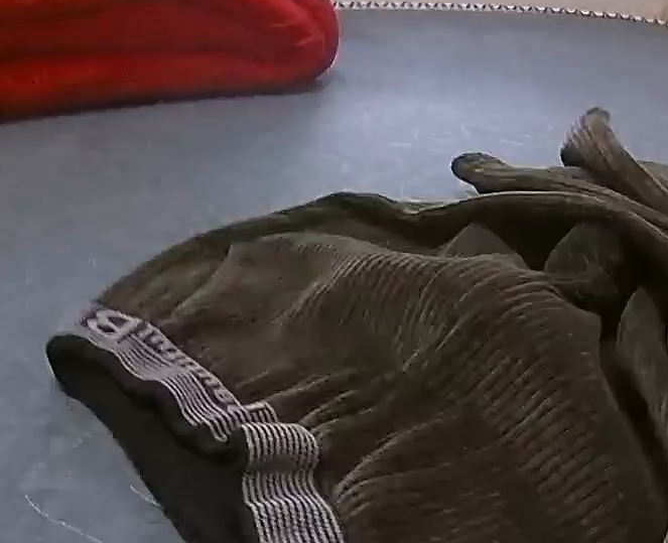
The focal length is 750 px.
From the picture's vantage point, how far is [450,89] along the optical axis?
88.5cm

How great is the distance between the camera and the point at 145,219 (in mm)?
604

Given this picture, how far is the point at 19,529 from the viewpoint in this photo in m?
0.334

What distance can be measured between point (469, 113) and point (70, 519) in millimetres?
622

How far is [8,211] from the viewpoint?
64.1 centimetres

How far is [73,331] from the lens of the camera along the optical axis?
43.5 cm

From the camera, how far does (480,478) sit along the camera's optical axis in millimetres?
344

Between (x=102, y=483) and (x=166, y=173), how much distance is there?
1.253 feet

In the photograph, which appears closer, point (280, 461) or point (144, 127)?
point (280, 461)

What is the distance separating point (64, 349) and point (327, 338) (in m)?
0.159

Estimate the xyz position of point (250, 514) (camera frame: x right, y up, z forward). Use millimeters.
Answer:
(-38, -107, 319)

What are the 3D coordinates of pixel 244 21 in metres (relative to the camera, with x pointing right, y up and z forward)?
(-0.104, 0.295, 0.841)

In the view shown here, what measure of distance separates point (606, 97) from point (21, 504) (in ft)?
2.646

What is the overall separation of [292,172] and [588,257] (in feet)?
1.021

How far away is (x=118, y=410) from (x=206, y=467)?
0.253 ft

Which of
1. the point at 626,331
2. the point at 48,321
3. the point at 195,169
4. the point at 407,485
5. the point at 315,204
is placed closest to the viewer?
the point at 407,485

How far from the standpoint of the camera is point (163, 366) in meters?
0.415

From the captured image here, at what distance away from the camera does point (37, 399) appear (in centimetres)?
41.7

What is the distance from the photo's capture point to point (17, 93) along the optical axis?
831 mm

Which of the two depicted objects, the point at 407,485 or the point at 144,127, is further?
the point at 144,127

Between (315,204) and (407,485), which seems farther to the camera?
(315,204)

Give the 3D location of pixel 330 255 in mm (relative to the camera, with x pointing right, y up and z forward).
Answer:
(-2, 11, 493)

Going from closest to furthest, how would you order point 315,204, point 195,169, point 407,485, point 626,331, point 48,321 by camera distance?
point 407,485 < point 626,331 < point 48,321 < point 315,204 < point 195,169
